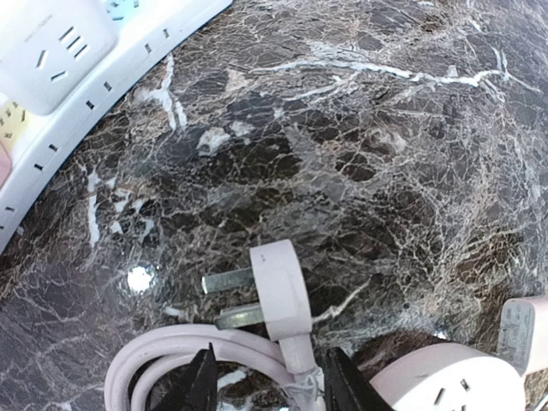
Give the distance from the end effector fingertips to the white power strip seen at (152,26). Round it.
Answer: 6 inches
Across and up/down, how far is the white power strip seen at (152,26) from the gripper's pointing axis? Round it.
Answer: left 2 inches; up 5 inches
